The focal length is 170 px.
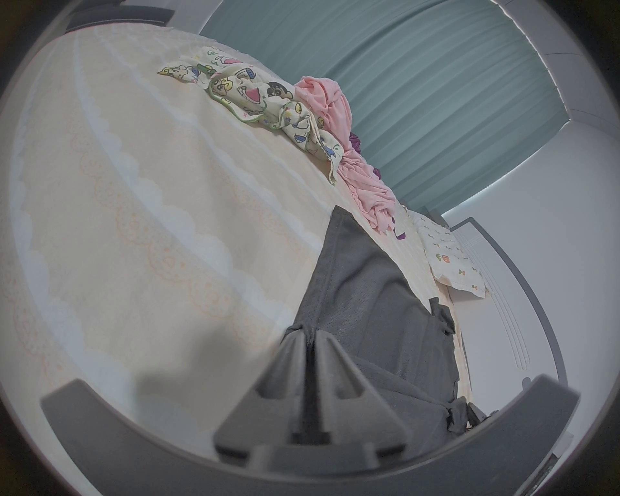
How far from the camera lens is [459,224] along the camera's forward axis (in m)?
1.07

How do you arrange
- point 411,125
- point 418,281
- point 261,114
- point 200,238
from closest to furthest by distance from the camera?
point 200,238 < point 261,114 < point 418,281 < point 411,125

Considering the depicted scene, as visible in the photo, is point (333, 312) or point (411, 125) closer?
point (333, 312)

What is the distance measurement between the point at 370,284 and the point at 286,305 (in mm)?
106

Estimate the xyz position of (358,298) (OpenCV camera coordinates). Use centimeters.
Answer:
(4.5, 4.7, 14.8)

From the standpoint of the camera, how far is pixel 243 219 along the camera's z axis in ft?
0.37

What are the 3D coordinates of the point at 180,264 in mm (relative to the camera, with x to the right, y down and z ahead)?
(-66, 8, 73)

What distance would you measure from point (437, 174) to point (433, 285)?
3.966 ft

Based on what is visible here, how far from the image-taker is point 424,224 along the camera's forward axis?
0.95 m

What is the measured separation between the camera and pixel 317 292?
0.419ft

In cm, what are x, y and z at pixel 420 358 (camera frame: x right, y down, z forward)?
(15.0, 14.9, 17.7)

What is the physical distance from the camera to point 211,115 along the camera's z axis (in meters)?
0.14

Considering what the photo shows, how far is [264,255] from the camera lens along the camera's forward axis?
0.11 metres

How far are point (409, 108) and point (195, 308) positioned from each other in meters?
1.68

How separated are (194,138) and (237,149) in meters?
0.04

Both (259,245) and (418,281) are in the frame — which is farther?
(418,281)

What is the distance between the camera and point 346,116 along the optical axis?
0.883ft

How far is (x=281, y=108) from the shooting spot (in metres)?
0.20

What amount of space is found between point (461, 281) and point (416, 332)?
70.5 centimetres

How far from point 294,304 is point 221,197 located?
3.59 inches

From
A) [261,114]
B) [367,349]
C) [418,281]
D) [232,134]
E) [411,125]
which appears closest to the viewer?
[367,349]

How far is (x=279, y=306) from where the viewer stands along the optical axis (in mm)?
104

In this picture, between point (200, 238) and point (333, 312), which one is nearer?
point (200, 238)
